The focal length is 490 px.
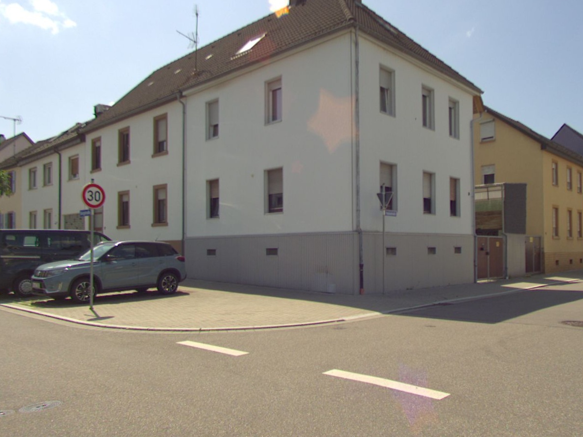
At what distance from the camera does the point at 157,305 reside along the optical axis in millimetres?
12633

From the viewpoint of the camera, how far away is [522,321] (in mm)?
9872

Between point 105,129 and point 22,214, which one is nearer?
point 105,129

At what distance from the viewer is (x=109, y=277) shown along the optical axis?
13402mm

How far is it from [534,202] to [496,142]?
4.28m

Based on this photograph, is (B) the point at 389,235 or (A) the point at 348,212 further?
(B) the point at 389,235

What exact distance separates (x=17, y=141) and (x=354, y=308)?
4630cm

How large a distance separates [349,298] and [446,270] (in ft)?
19.2

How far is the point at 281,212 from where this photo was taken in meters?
16.8

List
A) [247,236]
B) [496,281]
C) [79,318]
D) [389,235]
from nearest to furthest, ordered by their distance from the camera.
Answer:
[79,318]
[389,235]
[247,236]
[496,281]

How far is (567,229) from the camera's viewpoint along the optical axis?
29.1 m

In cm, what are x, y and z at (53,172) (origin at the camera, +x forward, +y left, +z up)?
(3102, 1467, 275)

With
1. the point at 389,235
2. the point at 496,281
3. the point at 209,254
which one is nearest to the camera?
the point at 389,235

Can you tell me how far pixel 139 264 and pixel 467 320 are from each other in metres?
9.00

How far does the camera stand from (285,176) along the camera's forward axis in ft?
53.5

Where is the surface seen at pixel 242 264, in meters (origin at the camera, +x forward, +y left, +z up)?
(17.63, 1.75, -1.60)

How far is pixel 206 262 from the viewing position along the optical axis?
62.8 feet

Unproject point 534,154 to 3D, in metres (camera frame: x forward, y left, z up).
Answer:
(26.75, -13.57, 3.48)

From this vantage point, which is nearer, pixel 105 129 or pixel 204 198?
pixel 204 198

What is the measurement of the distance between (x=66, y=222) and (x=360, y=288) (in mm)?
21656

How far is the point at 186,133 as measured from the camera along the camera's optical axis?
67.8 ft

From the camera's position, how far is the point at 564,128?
45.1 meters

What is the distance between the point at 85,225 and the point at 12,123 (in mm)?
18563
